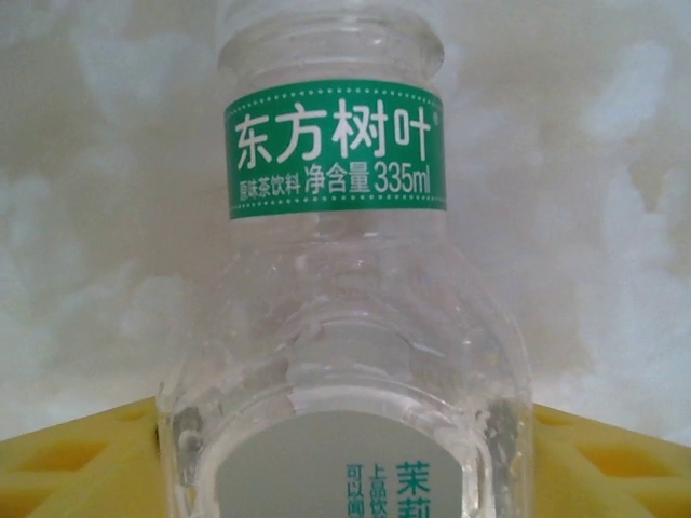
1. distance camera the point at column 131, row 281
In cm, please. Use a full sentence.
The point at column 131, row 281 is at a depth of 11.3 cm.
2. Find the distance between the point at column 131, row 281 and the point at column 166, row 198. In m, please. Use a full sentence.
From the point at column 131, row 281 to the point at column 166, row 198 it is 0.024 m.
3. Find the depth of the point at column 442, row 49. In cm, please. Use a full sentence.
The point at column 442, row 49 lies at roughly 10.6 cm from the camera.
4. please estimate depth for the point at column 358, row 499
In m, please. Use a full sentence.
The depth of the point at column 358, row 499 is 0.065 m.
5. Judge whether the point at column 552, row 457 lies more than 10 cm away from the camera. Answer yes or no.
No.
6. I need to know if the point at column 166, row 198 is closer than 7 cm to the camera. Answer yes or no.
No.
